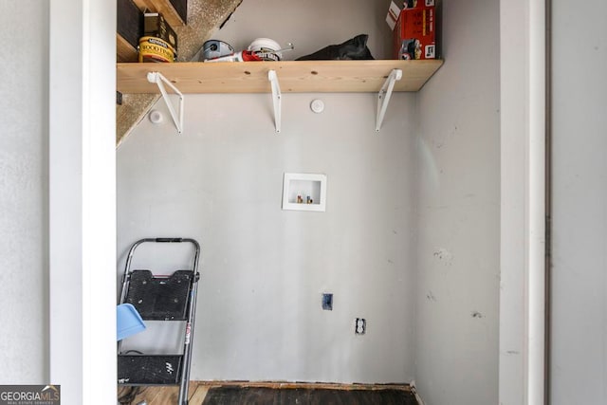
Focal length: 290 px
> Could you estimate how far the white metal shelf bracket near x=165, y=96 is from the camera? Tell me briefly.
Roughly 1.47m from the viewpoint.
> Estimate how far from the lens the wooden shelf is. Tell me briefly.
Looks like 1.38m.
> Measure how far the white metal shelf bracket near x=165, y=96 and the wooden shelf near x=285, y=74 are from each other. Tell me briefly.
They're about 0.61m apart.
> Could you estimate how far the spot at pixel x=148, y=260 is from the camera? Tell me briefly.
Roughly 1.62m.
